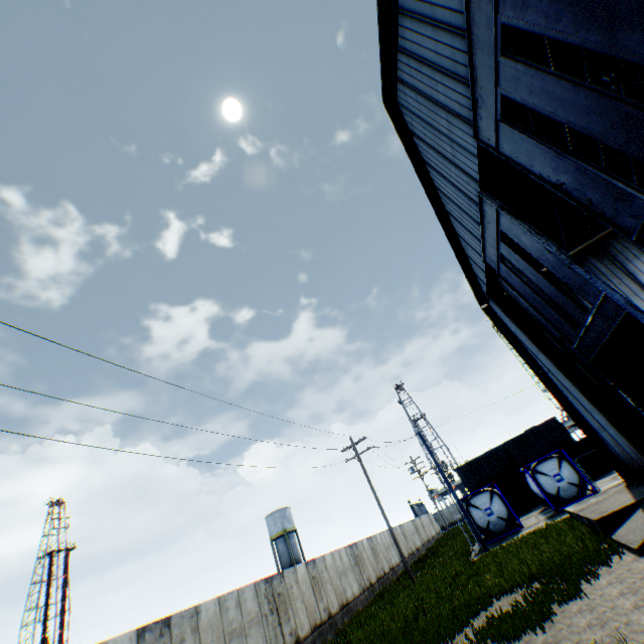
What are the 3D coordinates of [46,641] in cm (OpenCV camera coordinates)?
(-4727, 5488, 5531)

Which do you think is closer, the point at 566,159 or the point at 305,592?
the point at 566,159

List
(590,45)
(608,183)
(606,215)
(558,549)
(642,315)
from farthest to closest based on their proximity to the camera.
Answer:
(558,549)
(642,315)
(606,215)
(608,183)
(590,45)

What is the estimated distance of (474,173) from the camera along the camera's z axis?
11.9m

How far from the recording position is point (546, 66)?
48.6 feet

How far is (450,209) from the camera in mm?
16219

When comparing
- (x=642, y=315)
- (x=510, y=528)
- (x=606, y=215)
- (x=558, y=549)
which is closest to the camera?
(x=606, y=215)

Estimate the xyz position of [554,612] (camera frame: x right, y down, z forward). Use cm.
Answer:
(576, 717, 796)

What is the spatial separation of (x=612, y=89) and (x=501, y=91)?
12741mm

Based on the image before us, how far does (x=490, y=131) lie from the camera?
932 cm

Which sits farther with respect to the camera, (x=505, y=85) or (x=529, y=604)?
(x=529, y=604)

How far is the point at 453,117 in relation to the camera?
10.9m

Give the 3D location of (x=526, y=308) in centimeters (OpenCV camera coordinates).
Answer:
(1040, -69, 1636)

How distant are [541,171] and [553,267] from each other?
11.8 ft

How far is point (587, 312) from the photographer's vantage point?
34.6ft

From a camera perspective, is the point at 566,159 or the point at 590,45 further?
the point at 566,159

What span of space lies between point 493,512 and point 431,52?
26597 millimetres

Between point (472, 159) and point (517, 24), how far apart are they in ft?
17.0

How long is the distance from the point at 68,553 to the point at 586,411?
90772 millimetres

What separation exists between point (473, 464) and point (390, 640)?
29.6 m

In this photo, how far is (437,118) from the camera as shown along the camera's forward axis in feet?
39.2

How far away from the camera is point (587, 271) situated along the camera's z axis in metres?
9.35

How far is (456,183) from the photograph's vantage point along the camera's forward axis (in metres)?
13.8
